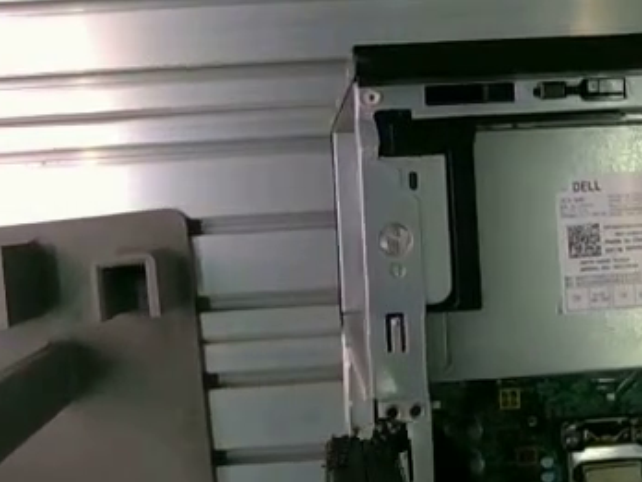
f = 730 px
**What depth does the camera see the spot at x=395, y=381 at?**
roughly 213 mm

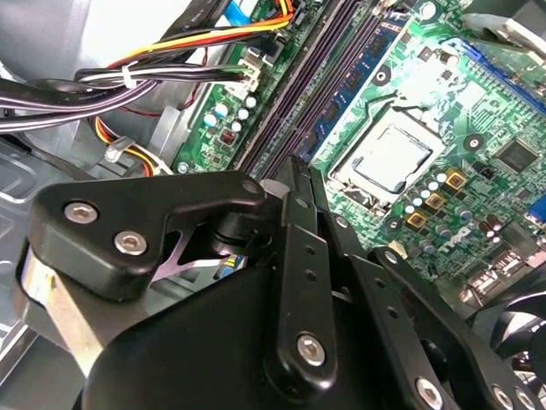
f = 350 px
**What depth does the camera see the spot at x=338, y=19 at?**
roughly 183 mm

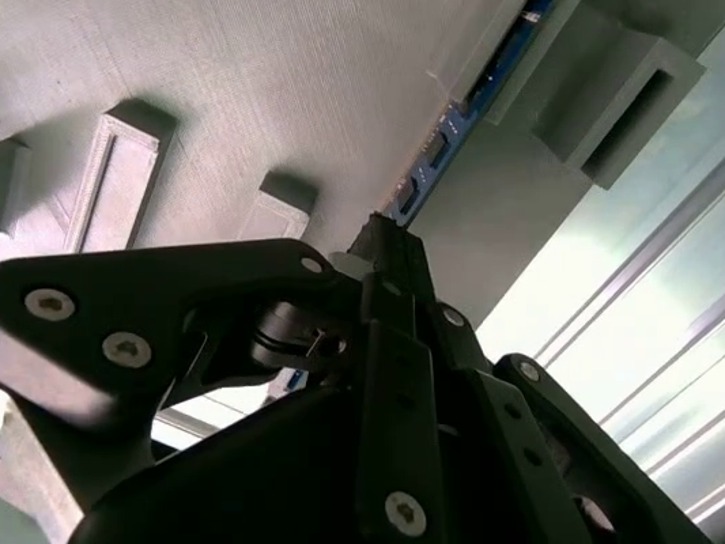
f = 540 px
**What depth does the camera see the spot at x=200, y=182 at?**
roughly 168 mm

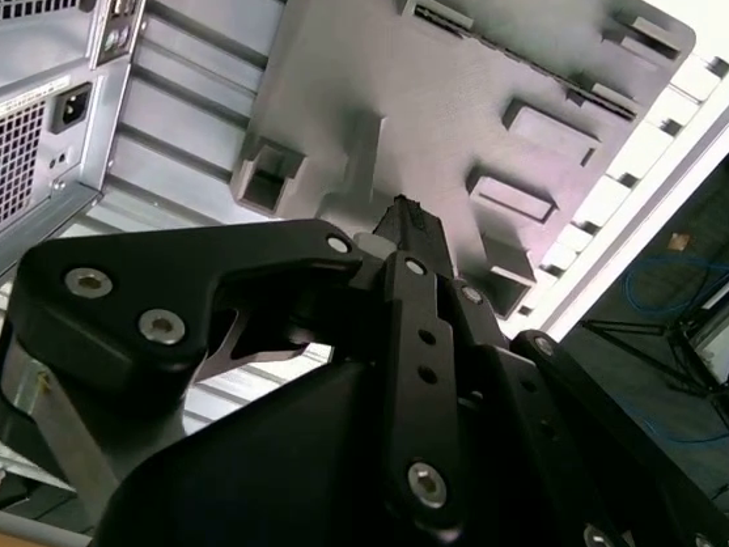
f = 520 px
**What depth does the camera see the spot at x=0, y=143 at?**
roughly 238 mm

